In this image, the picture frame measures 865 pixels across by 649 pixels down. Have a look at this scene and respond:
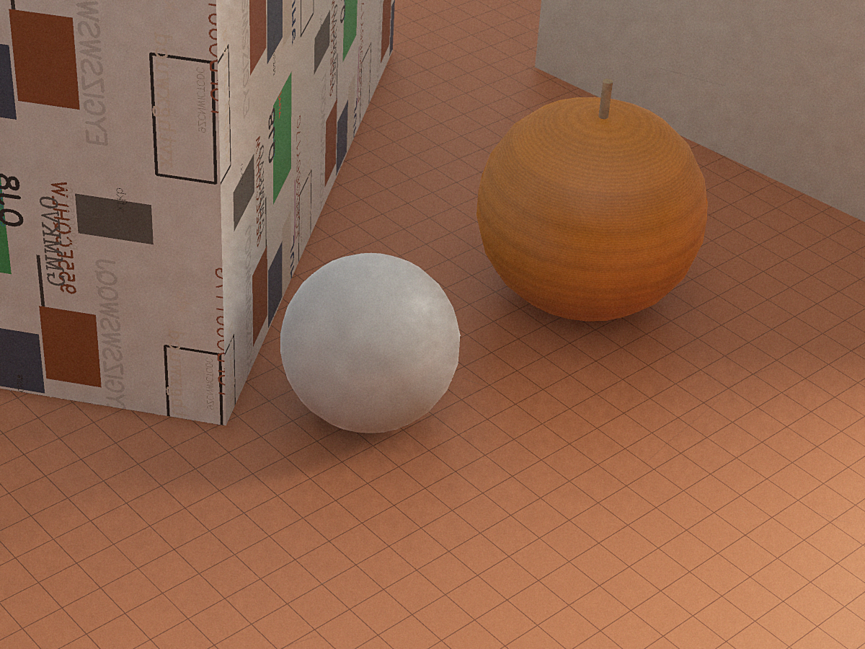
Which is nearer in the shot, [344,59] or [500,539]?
[500,539]

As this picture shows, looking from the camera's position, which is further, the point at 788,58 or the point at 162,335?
the point at 788,58

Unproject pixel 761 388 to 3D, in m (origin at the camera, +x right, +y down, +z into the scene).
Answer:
(0.084, 0.016, 0.443)

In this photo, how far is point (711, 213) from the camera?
508mm

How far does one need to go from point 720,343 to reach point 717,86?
4.06 inches

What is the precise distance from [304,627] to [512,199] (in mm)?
125

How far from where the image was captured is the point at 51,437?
1.356 ft

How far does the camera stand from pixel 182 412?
419 millimetres

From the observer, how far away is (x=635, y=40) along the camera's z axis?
54.0 cm

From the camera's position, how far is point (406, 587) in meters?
0.380

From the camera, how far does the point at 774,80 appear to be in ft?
1.672

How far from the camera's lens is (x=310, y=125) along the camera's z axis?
463mm

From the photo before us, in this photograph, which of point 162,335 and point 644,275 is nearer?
point 162,335

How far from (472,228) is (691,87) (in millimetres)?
90

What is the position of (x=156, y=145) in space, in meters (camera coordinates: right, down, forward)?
(-0.060, -0.039, 0.375)

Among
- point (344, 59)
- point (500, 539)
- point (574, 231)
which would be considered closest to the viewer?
point (500, 539)

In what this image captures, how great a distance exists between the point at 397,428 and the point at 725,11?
7.08 inches

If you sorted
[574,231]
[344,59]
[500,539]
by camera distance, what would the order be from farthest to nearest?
[344,59] → [574,231] → [500,539]

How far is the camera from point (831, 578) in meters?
0.389

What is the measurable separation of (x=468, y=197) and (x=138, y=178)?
0.148 meters

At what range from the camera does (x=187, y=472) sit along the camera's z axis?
40.6cm

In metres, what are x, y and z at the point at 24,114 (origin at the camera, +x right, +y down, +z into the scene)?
(-0.089, -0.046, 0.377)

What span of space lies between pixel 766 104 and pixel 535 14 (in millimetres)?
118
